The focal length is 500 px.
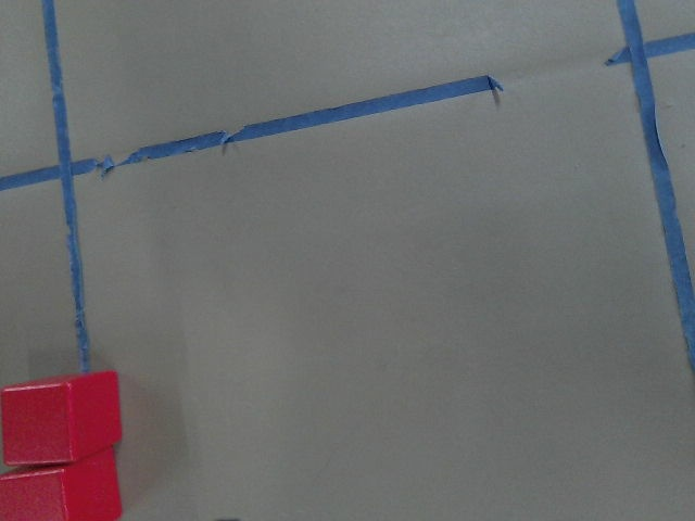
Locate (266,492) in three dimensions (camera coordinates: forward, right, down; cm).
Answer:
(33.3, -5.5, 15.5)

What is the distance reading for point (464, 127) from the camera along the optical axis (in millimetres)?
328

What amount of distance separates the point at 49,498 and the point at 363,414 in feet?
0.65

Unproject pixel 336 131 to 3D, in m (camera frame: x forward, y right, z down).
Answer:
(0.341, -0.009, -0.086)

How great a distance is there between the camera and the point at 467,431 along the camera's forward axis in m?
0.32

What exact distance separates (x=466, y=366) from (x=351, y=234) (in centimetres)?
11.3

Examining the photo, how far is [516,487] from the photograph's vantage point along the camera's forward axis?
30.9cm

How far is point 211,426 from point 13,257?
0.644 feet

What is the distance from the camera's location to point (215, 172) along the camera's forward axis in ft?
1.16

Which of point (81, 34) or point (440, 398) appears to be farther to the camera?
point (81, 34)

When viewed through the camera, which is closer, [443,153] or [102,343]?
[443,153]

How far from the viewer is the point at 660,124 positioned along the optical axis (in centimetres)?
30.9

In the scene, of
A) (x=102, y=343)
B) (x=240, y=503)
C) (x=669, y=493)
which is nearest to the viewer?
(x=669, y=493)

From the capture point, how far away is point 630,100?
31.3cm

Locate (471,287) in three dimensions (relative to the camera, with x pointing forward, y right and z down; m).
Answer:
(0.321, 0.078, 0.018)

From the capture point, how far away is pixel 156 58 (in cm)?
36.5

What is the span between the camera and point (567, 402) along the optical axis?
30.8 centimetres

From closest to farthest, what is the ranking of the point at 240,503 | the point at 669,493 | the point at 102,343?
the point at 669,493
the point at 240,503
the point at 102,343

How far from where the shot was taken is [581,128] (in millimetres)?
316

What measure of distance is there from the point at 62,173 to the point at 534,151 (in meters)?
0.33

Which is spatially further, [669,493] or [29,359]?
[29,359]

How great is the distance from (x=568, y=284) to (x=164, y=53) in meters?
0.32

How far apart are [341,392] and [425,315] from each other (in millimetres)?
75
